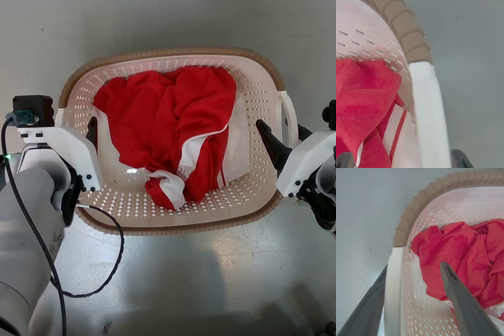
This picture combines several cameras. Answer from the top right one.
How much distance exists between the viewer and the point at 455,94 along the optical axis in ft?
0.726

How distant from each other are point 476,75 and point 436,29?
59mm

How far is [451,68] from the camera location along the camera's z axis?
0.228 metres

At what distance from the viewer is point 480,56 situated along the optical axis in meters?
0.224

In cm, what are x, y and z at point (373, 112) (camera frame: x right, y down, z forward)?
(-3.3, 2.1, 16.4)

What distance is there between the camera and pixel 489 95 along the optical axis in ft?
0.709

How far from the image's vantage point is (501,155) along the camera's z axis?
0.671 ft

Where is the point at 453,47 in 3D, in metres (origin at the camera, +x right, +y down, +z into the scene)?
(0.031, -0.034, 0.231)

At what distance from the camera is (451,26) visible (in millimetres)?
235

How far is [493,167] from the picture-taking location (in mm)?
203

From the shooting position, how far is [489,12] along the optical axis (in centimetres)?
22.9

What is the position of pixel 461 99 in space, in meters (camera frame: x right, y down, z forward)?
(0.038, 0.016, 0.219)

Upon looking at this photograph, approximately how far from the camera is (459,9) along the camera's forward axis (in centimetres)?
23.6

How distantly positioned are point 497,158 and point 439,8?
15.2 centimetres
